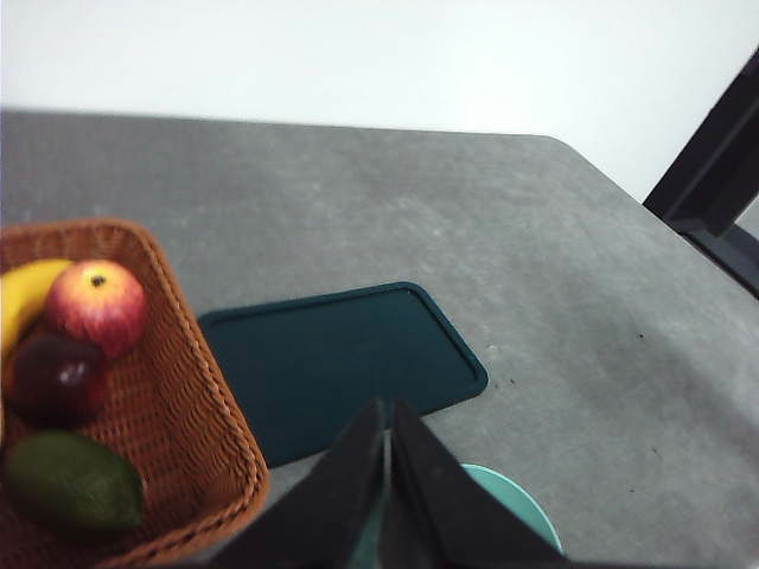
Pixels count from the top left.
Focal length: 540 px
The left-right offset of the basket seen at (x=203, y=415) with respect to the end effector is 13.2 cm to the left.
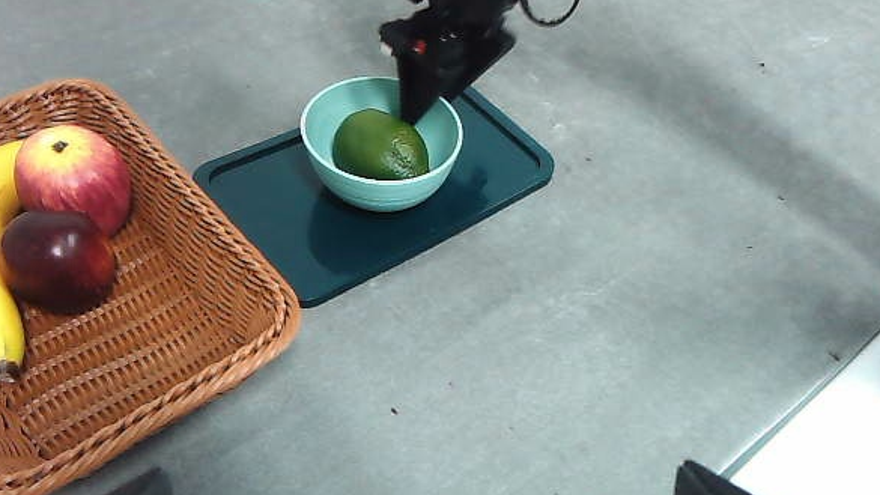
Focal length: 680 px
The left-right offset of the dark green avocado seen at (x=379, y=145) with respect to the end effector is 3.5 cm to the left.
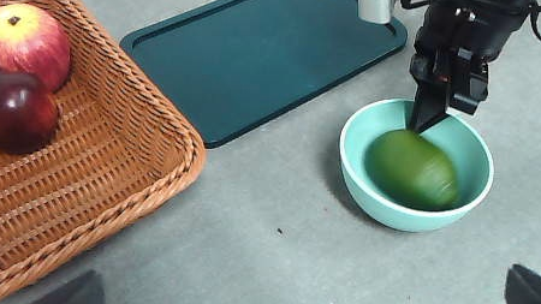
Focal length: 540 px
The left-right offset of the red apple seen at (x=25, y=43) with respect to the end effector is 22.5 cm to the left.
